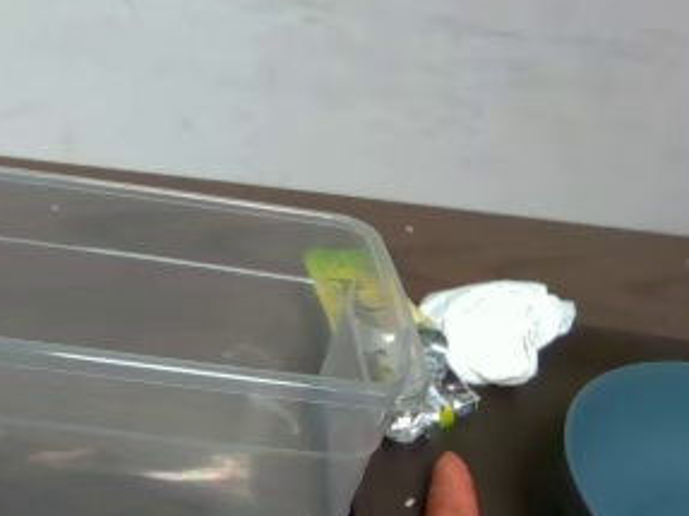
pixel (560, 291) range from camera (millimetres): 573
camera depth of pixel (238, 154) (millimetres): 605
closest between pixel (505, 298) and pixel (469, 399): pixel (469, 399)
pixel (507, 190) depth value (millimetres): 664
